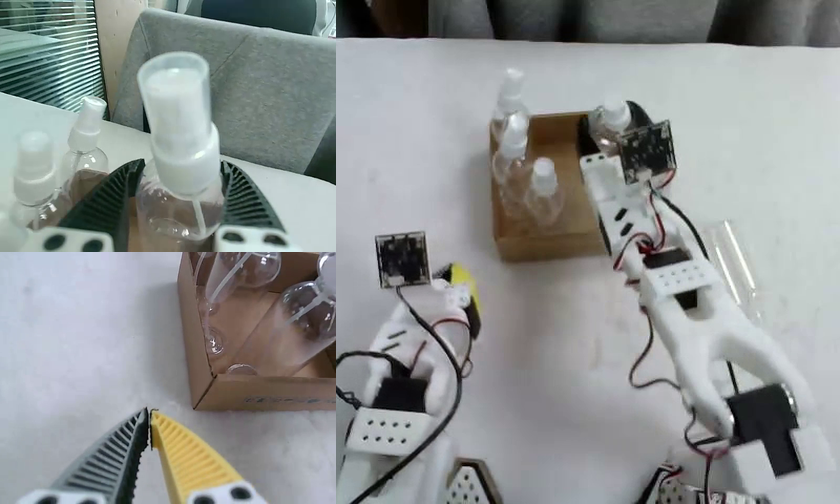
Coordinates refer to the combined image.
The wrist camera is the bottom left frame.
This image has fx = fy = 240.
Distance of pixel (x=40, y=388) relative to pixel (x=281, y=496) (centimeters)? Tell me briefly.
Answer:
~19.0 cm
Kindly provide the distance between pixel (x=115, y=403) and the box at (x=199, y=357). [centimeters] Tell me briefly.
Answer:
Somewhere around 7.4 cm.
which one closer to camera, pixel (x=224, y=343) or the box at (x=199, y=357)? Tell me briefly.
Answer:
The box at (x=199, y=357) is nearer.
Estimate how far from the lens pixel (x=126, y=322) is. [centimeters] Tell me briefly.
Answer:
Approximately 23.3 cm.
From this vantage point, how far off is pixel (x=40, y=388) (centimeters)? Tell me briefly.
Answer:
Roughly 18.2 cm from the viewpoint.
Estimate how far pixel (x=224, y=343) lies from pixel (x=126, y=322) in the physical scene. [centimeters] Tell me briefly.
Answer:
Looks like 10.0 cm.
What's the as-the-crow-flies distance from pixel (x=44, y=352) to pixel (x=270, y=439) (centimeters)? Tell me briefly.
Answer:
I get 19.6 cm.
